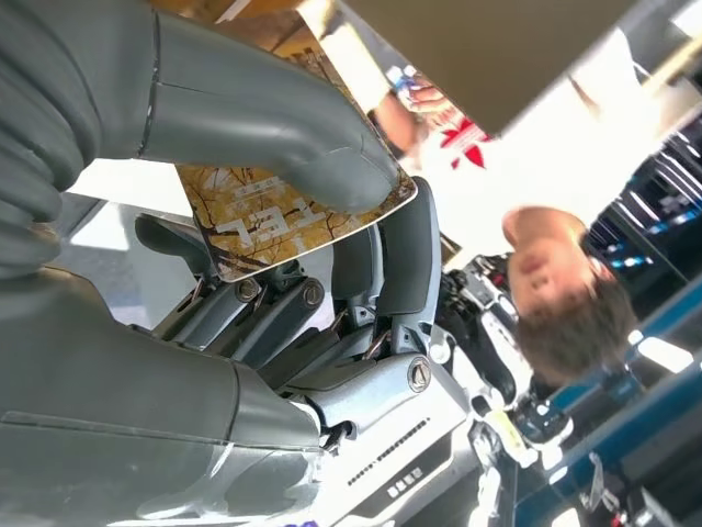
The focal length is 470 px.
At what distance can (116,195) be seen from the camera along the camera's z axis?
483 mm

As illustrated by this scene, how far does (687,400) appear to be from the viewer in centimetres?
319.1

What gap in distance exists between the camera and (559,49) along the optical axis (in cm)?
29.7

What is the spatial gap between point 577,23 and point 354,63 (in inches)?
12.26

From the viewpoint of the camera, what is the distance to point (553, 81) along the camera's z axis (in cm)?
29.5

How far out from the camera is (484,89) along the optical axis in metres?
0.32

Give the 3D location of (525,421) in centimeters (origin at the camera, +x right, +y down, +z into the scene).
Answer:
(72.7, 65.4, 190.1)

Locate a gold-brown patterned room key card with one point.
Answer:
[289, 214]

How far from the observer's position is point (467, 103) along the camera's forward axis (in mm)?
323

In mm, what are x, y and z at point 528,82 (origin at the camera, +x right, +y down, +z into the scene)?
(117, -119, 304)

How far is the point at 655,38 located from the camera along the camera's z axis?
218.3 centimetres

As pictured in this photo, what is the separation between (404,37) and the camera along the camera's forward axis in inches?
14.29

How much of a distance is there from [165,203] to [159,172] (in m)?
0.05
